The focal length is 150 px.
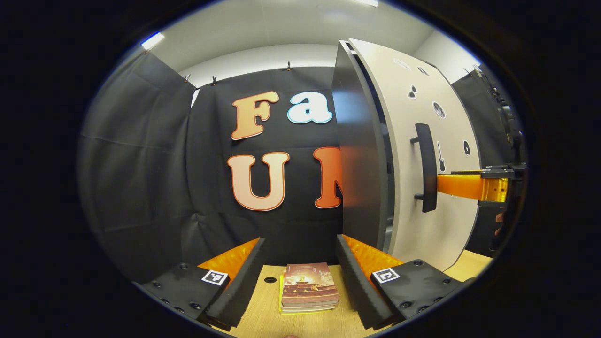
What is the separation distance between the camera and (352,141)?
402 mm

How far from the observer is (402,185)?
207 millimetres

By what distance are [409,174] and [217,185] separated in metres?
0.851

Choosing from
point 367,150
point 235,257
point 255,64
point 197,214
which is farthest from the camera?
point 255,64

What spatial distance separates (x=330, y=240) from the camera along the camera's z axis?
2.088 ft

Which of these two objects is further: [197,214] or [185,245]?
[197,214]

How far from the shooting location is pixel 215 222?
705mm

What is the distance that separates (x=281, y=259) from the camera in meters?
0.664

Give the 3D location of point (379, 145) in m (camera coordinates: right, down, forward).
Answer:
(0.145, -0.051, 0.242)

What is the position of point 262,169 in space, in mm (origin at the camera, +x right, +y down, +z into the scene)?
(-183, -6, 722)

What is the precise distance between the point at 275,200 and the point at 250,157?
268 millimetres

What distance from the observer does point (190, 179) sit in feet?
2.227

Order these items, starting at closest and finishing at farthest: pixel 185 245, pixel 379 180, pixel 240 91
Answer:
pixel 379 180 → pixel 185 245 → pixel 240 91

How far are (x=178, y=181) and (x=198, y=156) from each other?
0.206 meters

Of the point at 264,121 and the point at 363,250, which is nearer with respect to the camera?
the point at 363,250

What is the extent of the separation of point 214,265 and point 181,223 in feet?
2.492

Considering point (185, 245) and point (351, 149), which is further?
point (185, 245)

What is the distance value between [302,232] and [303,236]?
29 millimetres

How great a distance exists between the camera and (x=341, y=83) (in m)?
0.403

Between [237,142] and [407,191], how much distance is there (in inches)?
30.89

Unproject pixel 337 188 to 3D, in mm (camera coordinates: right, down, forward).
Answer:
(166, 92, 647)

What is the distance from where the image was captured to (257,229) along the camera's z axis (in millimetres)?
694

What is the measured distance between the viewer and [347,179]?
0.504 meters
